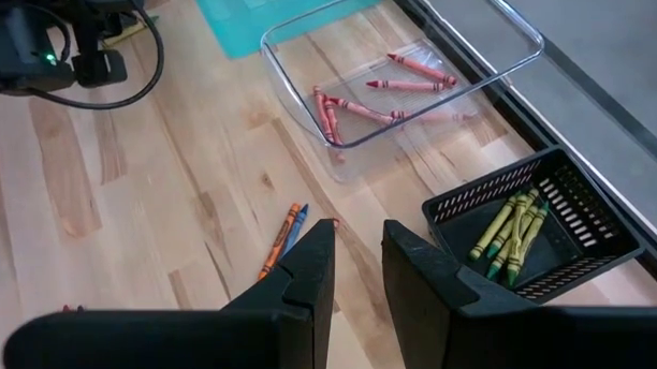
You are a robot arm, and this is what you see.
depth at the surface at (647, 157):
131.9 cm.
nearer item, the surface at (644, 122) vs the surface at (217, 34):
The surface at (217, 34).
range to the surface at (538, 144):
37.9 cm.
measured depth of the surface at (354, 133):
39.7 cm.
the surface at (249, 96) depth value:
42.6 cm.
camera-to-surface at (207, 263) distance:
34.3 cm.
